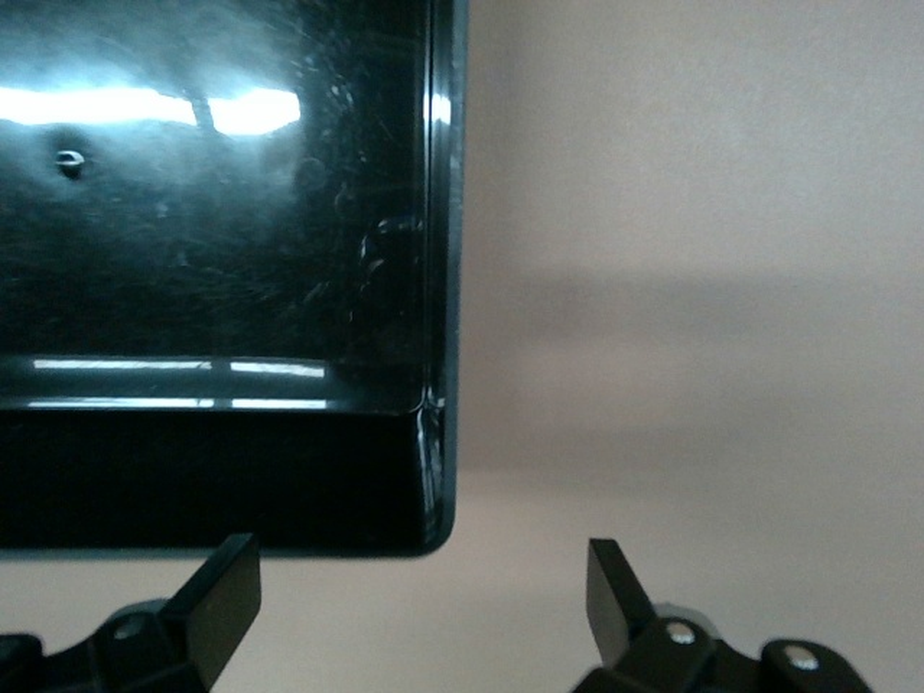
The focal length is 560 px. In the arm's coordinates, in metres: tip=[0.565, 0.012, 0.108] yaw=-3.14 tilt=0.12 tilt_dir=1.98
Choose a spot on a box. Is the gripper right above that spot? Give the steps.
Box: at (218, 217)
Going straight down, the gripper lands at: (429, 492)
Offset right in the image ≈ -0.089 m
Offset up in the image ≈ 0.096 m
Image right, in the arm's axes = (cos(yaw), sin(yaw)) = (cos(-3.14), sin(-3.14)) = (-1.000, -0.002)
Image up, in the arm's axes = (-sin(yaw), cos(yaw)) = (0.002, -1.000)
Move = offset right * image right + offset up * image up = -0.089 * (-1.000, -0.002) + 0.096 * (0.002, -1.000) = (0.089, -0.096) m
New position = tip + move = (0.565, 0.012) + (0.089, -0.096) = (0.654, -0.084) m
Length of the move = sqrt(0.089^2 + (-0.096)^2) = 0.131 m
Lined up (within 0.02 m)? 0.131 >= 0.02, so no
